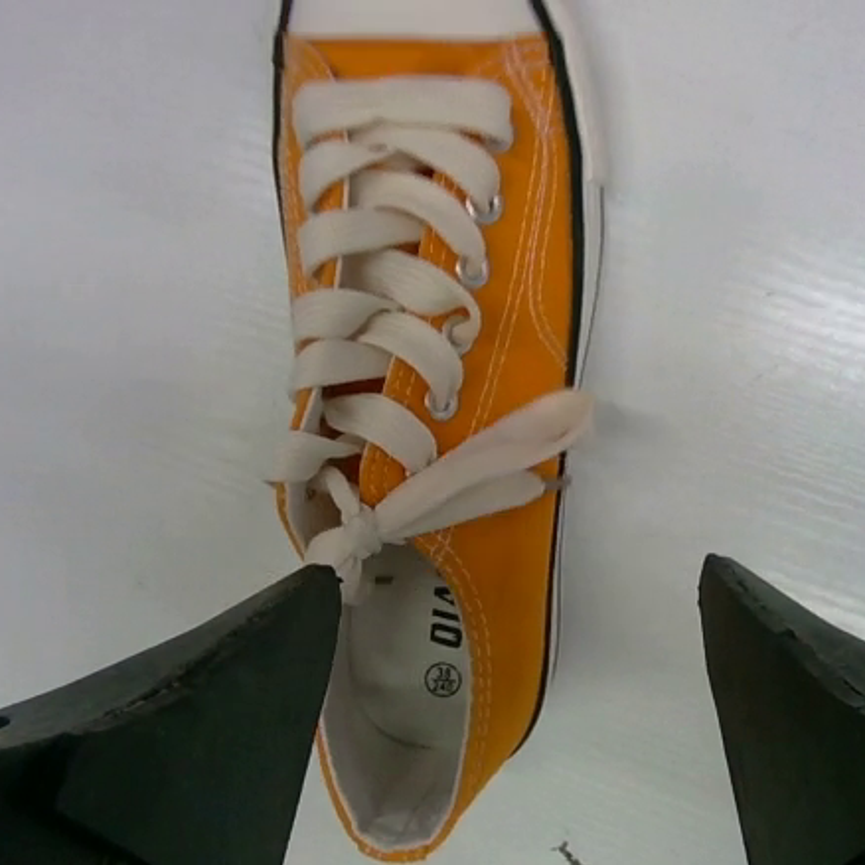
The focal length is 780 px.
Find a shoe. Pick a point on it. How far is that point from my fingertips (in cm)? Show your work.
Where the fingertips would meet: at (517, 580), depth ≈ 14.9 cm
Shoe: at (437, 172), depth ≈ 18.1 cm
Ahead = object depth − fingertip depth = 18.1 − 14.9 = 3.2 cm
Right of the fingertips ≈ -2.0 cm
Down from the fingertips ≈ -9.1 cm
Straight-line distance = √(ahead² + right² + down²) = √(3.2² + (-2.0)² + (-9.1)²) = 9.9 cm
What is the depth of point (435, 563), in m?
0.186
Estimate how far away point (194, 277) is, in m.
0.241
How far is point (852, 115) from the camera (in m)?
0.212
